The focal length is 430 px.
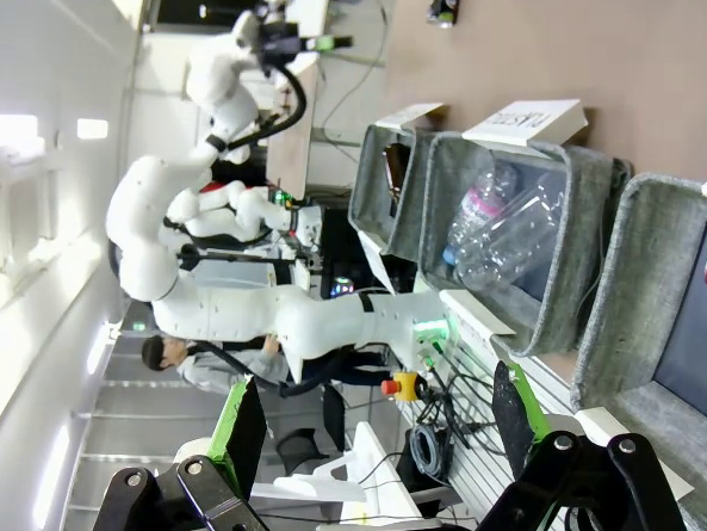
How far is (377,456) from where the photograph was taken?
1069mm

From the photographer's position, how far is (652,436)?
31.8cm

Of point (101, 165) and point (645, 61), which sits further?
point (101, 165)

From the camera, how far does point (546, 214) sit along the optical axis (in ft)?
1.661

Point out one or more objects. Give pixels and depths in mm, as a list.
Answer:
- basket [645, 285]: 336 mm

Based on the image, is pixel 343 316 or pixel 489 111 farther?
pixel 343 316

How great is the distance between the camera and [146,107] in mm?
4881

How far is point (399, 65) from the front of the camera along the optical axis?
3.064 ft

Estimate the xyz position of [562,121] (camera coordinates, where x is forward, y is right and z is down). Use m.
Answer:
(0.413, 0.223, -0.157)

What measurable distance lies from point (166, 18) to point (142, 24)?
33.9 centimetres

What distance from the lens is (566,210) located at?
1.189 ft

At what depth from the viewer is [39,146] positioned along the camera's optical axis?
2554mm

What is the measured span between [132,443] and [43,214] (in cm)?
214.9

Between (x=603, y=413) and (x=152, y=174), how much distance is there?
0.773 metres

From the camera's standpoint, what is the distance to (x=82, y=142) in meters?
3.520

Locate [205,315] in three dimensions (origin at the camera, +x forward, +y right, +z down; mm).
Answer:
(811, -288, 96)

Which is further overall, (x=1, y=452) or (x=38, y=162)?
(x=38, y=162)

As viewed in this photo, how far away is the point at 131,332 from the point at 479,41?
5.286m
